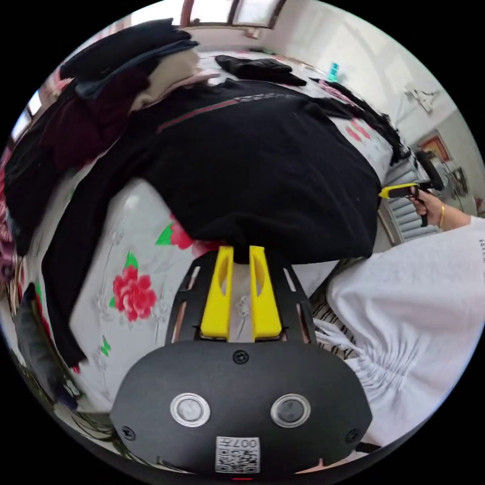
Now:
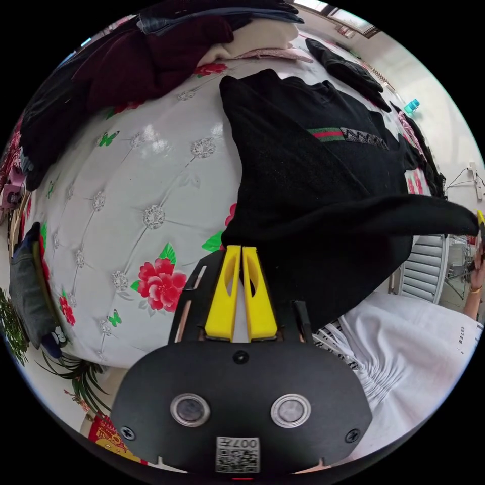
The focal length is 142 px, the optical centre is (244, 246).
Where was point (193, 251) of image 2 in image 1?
[150, 251]
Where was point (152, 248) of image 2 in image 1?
[118, 261]
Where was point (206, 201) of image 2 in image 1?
[151, 207]
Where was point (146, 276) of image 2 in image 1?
[118, 289]
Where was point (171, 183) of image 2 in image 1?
[123, 204]
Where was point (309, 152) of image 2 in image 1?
[224, 138]
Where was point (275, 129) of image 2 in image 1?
[191, 135]
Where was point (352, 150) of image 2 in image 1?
[268, 123]
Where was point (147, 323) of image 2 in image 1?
[130, 339]
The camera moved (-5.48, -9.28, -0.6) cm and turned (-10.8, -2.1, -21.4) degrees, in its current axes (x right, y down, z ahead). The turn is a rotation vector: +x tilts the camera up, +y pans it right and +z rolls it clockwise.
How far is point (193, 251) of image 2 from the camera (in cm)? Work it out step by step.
Match in image 1: (150, 251)
Lens distortion: too large to triangulate
Depth by eye ~ 20.5 cm
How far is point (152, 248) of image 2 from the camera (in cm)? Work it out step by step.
Match in image 1: (118, 261)
Lens distortion: too large to triangulate
Depth by eye ~ 19.7 cm
